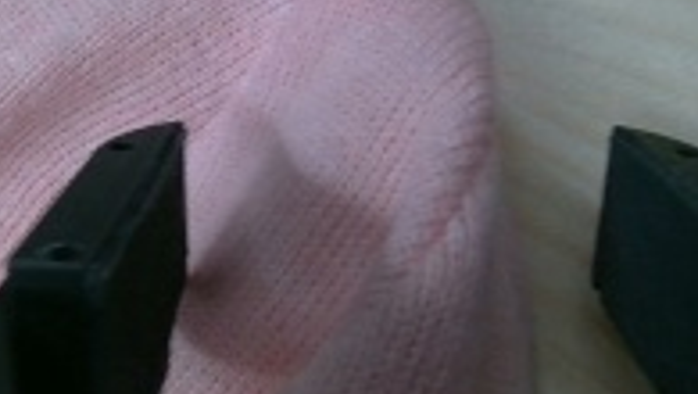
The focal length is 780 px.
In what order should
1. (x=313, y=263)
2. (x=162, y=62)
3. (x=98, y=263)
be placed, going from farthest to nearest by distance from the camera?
(x=162, y=62), (x=313, y=263), (x=98, y=263)

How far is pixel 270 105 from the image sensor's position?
9.6 centimetres

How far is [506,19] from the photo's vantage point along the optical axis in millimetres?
129

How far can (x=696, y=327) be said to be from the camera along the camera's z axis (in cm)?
7.8

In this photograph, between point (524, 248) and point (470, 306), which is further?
point (524, 248)

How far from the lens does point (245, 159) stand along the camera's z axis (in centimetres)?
9.6

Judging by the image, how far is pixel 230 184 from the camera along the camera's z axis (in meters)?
0.10

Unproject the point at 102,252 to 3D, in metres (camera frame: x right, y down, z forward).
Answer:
(-0.022, 0.005, 0.068)

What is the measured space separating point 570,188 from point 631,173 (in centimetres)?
3.3

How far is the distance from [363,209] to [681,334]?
3.5cm

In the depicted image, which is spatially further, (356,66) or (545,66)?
(545,66)

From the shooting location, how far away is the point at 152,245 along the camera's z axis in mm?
80

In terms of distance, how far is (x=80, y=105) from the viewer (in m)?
0.11

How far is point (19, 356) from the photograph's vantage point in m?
0.07

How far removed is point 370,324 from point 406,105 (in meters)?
0.03

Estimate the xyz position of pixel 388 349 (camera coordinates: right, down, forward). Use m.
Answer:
(0.004, 0.015, 0.077)

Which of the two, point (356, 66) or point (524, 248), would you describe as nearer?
point (356, 66)

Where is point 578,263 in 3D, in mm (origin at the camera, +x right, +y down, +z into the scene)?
(34, 10, 119)

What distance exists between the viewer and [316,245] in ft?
0.29

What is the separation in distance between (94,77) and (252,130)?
0.114 feet

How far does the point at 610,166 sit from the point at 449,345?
3.1 centimetres

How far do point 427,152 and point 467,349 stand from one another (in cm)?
2.1

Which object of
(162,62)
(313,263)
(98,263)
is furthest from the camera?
(162,62)
